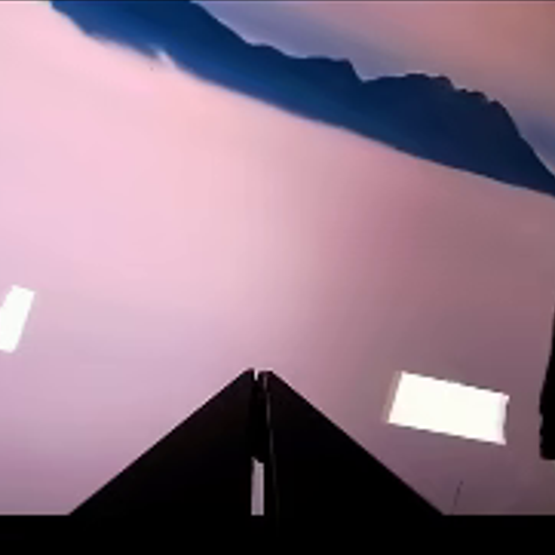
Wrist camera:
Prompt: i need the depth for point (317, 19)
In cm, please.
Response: around 42.4cm

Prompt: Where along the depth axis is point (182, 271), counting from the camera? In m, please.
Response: around 0.423m

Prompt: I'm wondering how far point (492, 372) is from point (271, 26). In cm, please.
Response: around 27.7cm

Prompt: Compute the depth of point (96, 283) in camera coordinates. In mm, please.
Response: around 407mm

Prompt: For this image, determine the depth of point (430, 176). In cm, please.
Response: around 47.0cm

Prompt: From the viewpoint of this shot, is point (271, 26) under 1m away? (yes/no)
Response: yes

